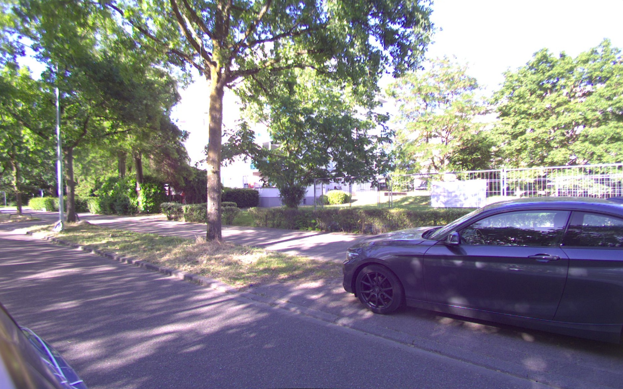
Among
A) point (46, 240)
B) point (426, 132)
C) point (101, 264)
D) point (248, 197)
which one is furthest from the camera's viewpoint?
point (248, 197)

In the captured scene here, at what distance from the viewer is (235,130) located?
14.7 m

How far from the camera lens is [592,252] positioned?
115 inches

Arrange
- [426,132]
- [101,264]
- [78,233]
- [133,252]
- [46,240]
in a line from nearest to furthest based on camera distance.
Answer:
[101,264] → [133,252] → [46,240] → [78,233] → [426,132]

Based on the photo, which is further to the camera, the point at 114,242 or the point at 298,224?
the point at 298,224

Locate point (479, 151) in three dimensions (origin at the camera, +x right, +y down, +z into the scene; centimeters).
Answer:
(1337, -312, 2507)

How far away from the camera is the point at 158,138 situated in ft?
77.3

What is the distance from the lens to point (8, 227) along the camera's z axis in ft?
64.8

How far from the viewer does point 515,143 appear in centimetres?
2082

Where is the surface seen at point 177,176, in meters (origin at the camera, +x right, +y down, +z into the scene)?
(-9.58, -1.20, 23.92)

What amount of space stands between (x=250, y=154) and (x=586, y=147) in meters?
18.8

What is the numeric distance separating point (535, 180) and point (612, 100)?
5.40m

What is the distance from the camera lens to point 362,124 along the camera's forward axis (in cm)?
1643

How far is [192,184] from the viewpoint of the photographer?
25557mm

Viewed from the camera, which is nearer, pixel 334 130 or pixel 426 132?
pixel 334 130

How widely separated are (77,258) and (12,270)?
5.16 feet

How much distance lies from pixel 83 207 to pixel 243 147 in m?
23.4

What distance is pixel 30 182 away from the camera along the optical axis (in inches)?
2439

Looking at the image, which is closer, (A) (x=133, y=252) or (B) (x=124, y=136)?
(A) (x=133, y=252)

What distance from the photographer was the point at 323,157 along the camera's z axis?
15670mm

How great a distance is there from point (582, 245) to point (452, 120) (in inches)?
853

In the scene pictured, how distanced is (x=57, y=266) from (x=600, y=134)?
24.7m

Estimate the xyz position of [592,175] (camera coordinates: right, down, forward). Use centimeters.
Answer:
(1793, -111, 2031)
